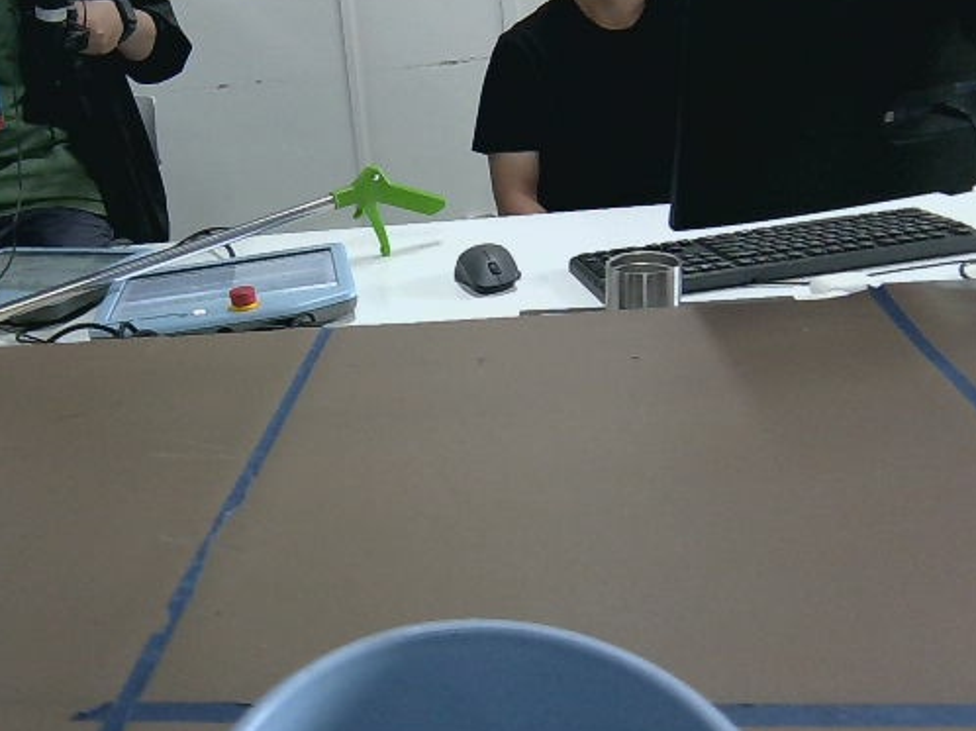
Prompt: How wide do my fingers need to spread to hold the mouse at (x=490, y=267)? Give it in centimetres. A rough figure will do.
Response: about 8 centimetres

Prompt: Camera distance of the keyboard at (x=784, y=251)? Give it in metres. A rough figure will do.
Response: about 1.00 metres

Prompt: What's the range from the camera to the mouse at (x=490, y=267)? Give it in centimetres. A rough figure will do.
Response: about 105 centimetres

